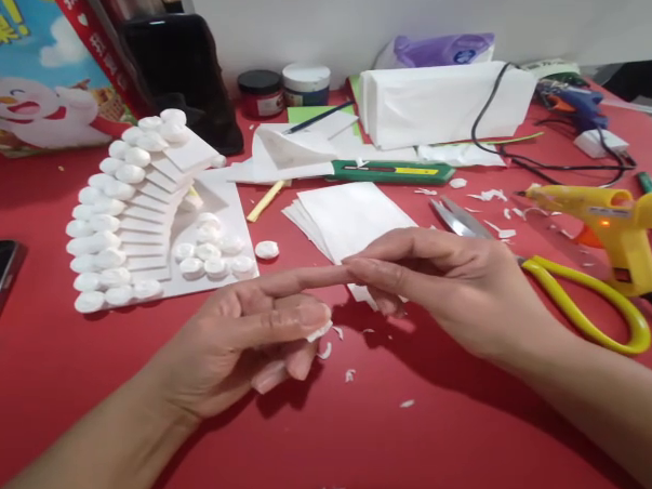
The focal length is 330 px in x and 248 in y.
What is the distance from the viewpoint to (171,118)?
26.6 centimetres

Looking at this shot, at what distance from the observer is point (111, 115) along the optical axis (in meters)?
0.332

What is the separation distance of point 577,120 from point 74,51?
0.544 metres

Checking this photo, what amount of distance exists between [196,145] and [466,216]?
264 mm

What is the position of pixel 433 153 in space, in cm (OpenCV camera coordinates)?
(12.1, -13.8, 38.8)

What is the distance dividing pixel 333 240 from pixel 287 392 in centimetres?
15.8

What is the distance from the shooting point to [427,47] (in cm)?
38.2

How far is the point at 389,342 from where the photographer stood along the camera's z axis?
262 mm

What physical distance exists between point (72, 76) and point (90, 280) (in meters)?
0.248

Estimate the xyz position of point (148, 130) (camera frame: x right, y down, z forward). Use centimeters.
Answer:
(-15.0, -12.7, 26.4)

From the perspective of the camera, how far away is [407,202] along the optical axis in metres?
0.344

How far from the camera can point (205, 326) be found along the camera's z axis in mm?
168

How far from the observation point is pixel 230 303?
20.0 centimetres

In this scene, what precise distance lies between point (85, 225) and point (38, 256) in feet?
0.279

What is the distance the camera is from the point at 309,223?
1.033 feet

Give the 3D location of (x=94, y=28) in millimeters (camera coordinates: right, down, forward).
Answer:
(-211, -261, 276)

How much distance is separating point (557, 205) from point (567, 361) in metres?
0.187

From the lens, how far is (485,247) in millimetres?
193
